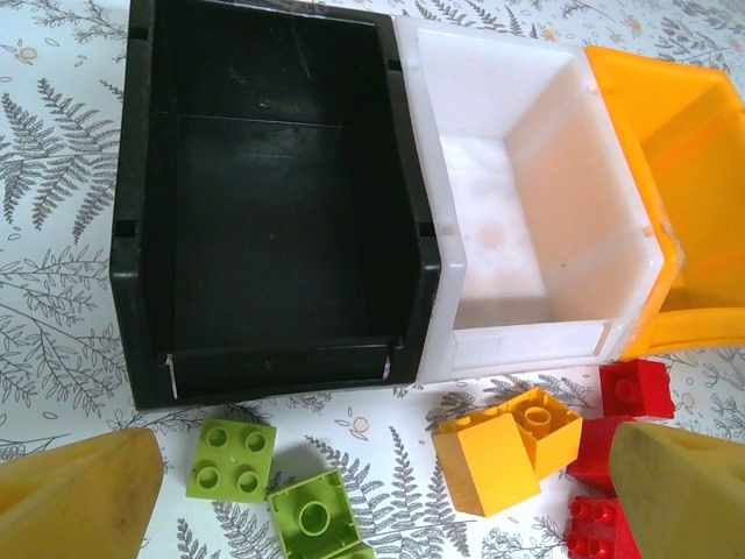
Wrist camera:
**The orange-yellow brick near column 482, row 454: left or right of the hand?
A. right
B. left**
A. right

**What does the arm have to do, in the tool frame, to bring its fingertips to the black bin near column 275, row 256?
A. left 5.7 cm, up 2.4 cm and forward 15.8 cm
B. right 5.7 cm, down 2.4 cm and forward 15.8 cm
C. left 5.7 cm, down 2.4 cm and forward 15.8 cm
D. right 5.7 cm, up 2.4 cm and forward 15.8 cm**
C. left 5.7 cm, down 2.4 cm and forward 15.8 cm

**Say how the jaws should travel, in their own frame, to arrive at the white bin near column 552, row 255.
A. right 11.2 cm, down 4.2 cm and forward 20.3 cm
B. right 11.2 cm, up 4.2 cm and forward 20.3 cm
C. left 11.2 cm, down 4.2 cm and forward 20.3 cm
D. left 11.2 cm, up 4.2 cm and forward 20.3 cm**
A. right 11.2 cm, down 4.2 cm and forward 20.3 cm

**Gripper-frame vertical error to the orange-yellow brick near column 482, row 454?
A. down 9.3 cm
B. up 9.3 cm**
A. down 9.3 cm

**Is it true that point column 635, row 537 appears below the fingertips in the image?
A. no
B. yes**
B. yes

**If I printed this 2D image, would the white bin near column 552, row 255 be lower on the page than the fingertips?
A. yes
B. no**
B. no

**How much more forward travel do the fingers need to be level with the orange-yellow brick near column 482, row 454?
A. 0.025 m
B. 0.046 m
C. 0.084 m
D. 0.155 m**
C. 0.084 m

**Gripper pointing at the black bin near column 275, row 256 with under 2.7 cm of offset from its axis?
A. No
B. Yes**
A. No

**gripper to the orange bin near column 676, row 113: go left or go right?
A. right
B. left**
A. right

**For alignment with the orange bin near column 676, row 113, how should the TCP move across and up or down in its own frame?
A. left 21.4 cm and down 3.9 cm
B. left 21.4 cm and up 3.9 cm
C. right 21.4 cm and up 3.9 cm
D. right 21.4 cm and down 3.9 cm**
C. right 21.4 cm and up 3.9 cm

